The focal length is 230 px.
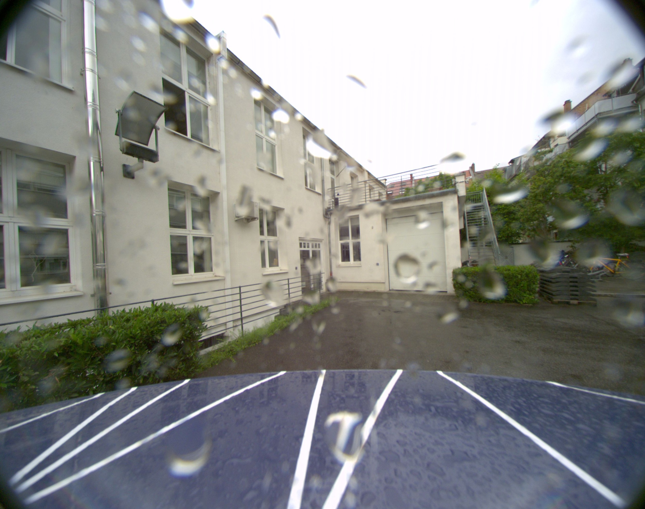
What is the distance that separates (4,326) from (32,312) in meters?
0.30

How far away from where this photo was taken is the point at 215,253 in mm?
6450

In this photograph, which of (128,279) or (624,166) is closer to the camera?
(128,279)

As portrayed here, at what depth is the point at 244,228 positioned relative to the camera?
23.0ft

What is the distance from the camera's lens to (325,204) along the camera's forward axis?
11587 mm

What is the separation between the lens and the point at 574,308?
584cm

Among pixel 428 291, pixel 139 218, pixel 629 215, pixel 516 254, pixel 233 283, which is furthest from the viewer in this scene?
pixel 516 254

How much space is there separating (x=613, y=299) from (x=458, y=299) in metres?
4.26

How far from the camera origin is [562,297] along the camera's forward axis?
5936mm

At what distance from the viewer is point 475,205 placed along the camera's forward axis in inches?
590

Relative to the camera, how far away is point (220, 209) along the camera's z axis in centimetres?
630

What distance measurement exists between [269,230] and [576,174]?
15.4 metres

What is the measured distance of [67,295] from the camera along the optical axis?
4.07 meters

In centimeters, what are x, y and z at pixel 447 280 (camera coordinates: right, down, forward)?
(513, 98, 940)

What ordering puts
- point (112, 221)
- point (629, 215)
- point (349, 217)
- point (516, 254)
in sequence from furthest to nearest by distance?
point (516, 254)
point (629, 215)
point (349, 217)
point (112, 221)

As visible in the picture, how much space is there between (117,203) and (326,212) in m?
8.32

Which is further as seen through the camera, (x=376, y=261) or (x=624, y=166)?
(x=624, y=166)

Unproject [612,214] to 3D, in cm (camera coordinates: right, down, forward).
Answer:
(1447, -213, 1135)

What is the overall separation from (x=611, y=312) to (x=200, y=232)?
10.9 m

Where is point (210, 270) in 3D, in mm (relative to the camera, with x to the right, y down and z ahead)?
(-3227, 373, 6466)

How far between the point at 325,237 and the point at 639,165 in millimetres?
14228

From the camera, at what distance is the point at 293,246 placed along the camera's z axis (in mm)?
9102
